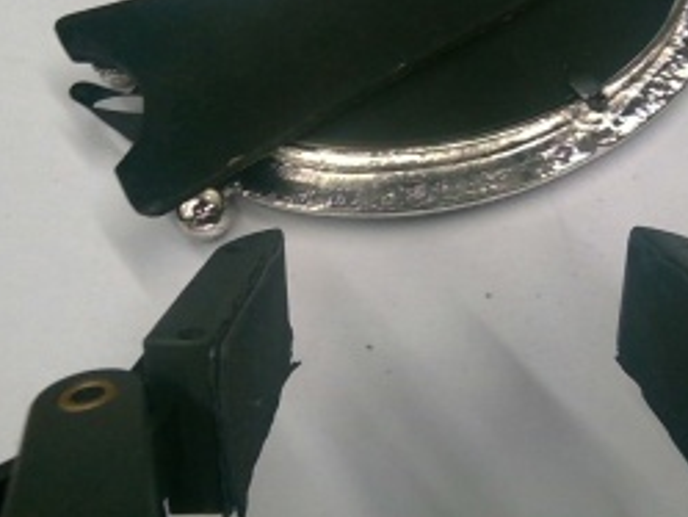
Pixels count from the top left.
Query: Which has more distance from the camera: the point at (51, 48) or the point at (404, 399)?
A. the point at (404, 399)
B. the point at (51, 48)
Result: B.
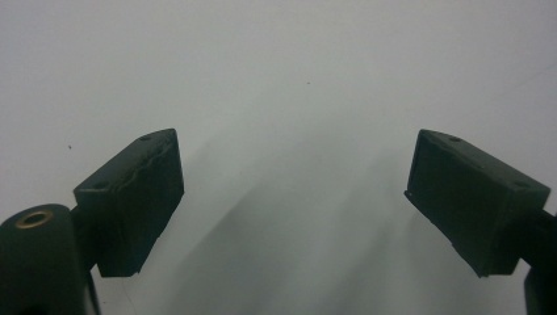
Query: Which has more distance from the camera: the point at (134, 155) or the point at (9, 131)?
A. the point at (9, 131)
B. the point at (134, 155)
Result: A.
